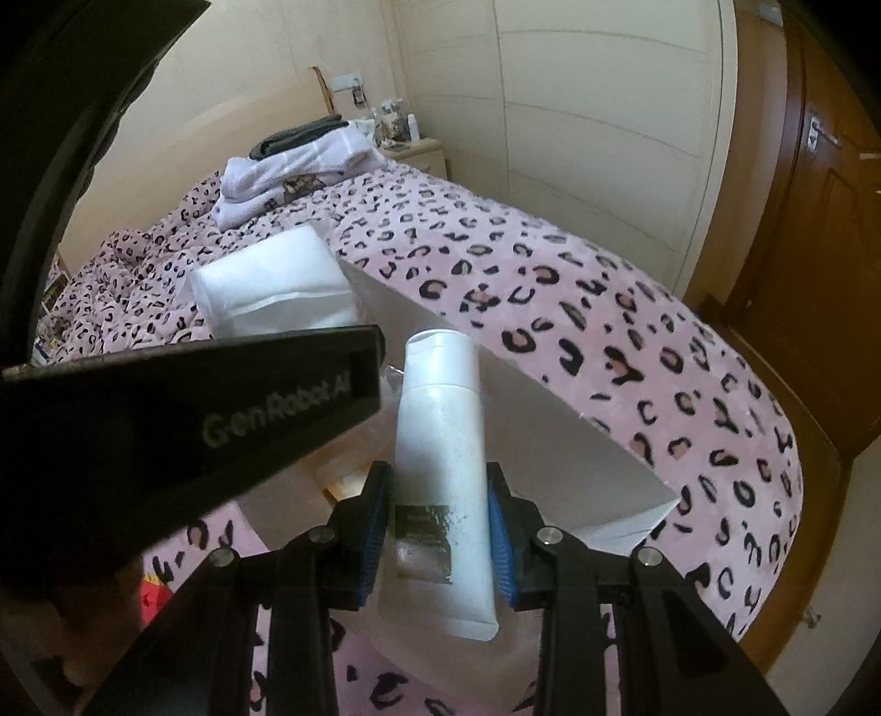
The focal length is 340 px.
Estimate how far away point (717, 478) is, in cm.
23.4
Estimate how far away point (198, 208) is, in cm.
85.2
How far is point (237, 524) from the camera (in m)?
0.260
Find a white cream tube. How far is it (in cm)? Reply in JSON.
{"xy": [435, 560], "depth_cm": 8.8}
